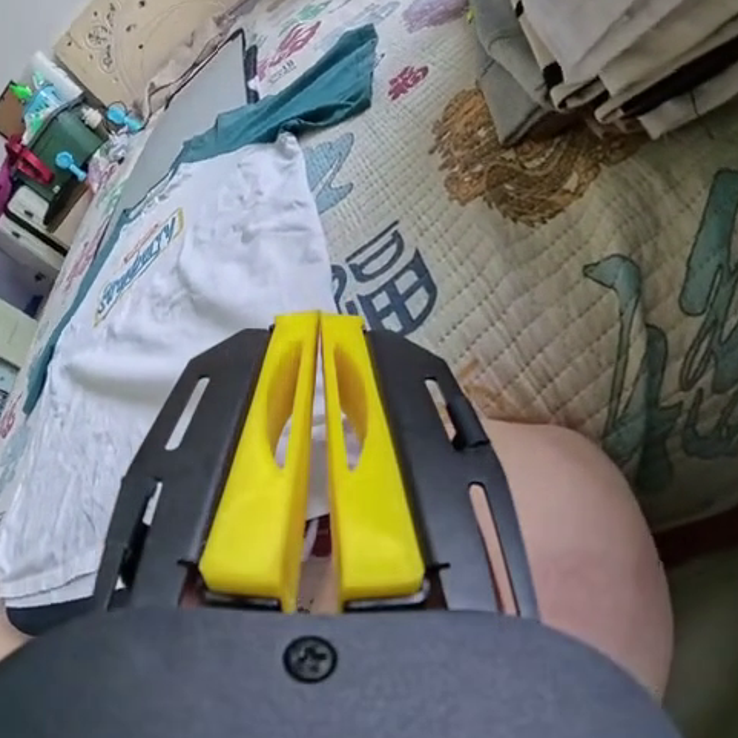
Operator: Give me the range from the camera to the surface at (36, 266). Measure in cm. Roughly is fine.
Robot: 266 cm.
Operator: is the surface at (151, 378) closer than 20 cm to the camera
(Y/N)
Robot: N.
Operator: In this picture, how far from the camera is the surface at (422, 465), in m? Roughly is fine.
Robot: 0.08 m.
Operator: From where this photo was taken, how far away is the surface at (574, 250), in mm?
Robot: 256 mm.
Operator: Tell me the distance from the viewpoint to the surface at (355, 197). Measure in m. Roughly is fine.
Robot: 0.40 m.
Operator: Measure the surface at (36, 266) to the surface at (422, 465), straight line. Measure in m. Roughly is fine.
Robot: 3.72 m.
